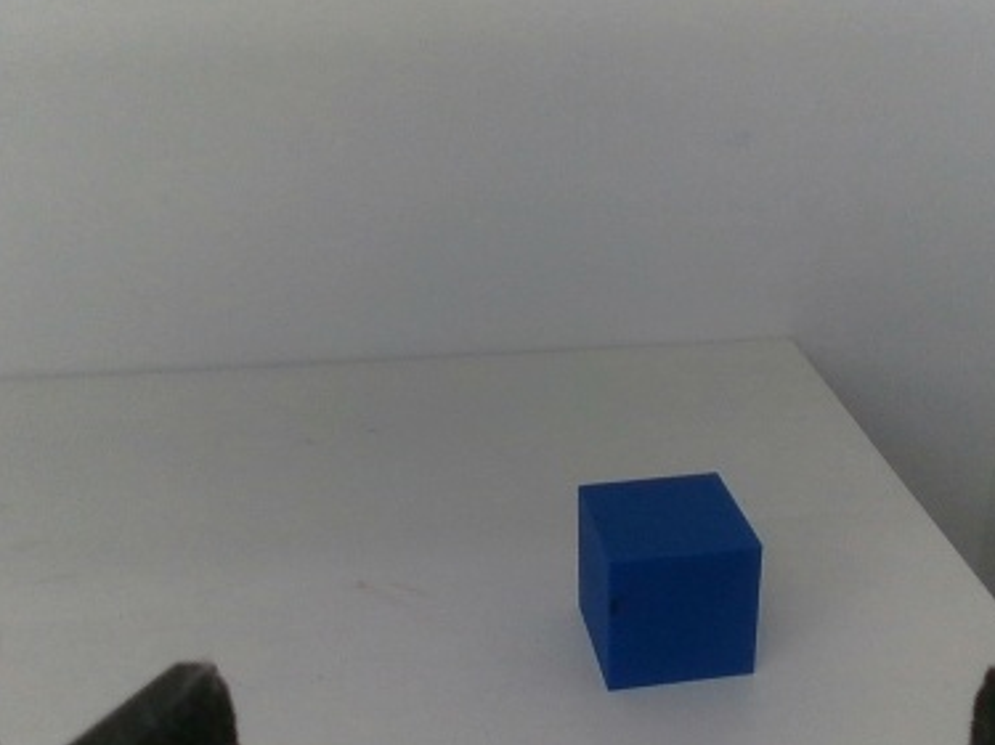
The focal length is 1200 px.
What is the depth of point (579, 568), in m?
0.433
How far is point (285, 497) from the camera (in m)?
0.523
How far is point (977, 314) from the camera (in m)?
0.690
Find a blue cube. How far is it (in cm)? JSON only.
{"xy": [664, 579], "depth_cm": 38.2}
